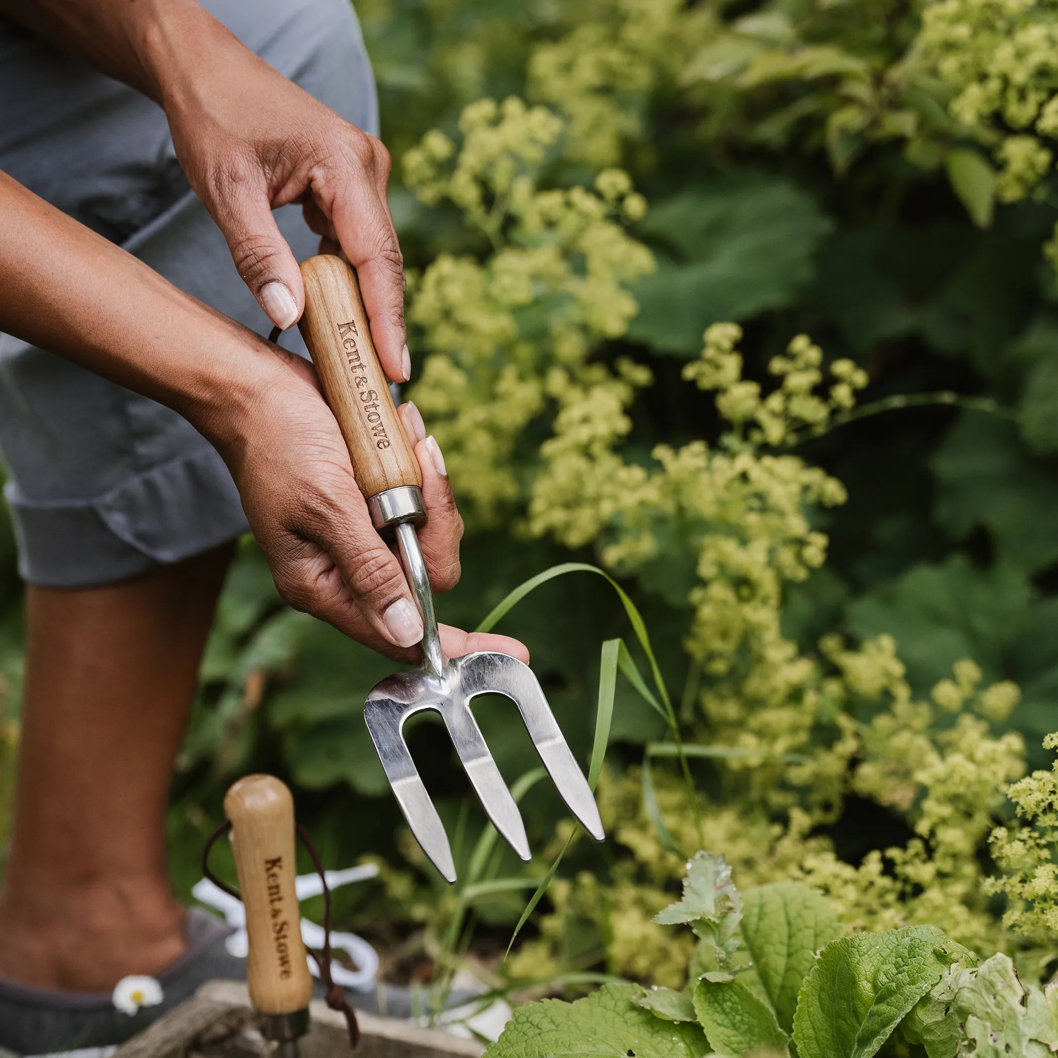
[INFO] pixel (x=905, y=98) / the garden hand fork at (x=435, y=670) distance: 51.0 cm
[INFO] the brown leather cord at (x=323, y=955) distance from viewpoint: 75.7 cm
[INFO] the fork shaft z distance from camera: 68.0 cm
[INFO] the garden hand fork distance to camera: 69.0 cm
[INFO] range to pixel (x=155, y=680): 90.7 cm
